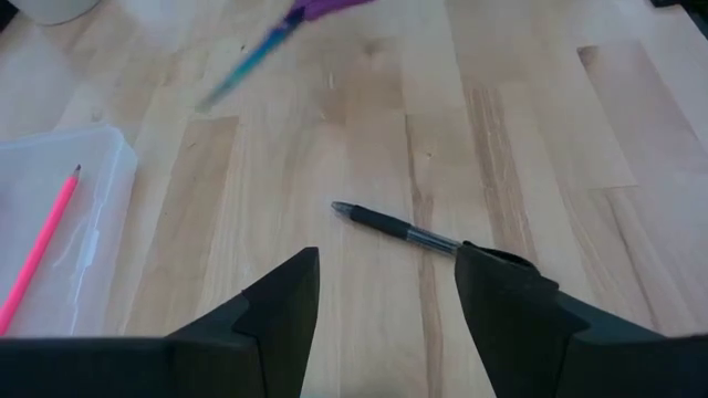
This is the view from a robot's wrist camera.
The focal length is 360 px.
> Which is nearest the camera out of point (24, 273) and point (114, 51)?
Point (24, 273)
> distance from camera to point (85, 216)?
27.1 cm
> which one is more distant point (324, 52) or point (332, 227)
Point (324, 52)
> Measure how far point (324, 52) and point (114, 51) are from each other.
24.0 cm
> How far is it from point (211, 260) over to point (24, 273)?
13.4 cm
> What distance is point (596, 312) from the camera at?
6.6 cm
> Estimate how far from the lens point (211, 260) is.
24.0 cm
